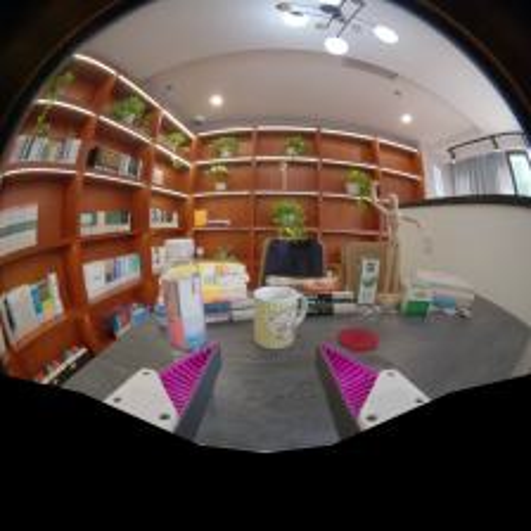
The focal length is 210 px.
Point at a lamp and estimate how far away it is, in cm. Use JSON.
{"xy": [394, 221], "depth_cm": 49.9}
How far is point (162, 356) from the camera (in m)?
0.295
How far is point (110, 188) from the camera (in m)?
1.408
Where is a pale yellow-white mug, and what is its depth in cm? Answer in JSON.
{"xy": [278, 316], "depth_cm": 33.8}
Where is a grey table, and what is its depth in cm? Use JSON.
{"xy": [261, 392], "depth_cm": 23.9}
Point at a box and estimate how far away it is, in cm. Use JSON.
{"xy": [368, 280], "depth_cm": 54.0}
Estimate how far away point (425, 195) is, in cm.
211.5
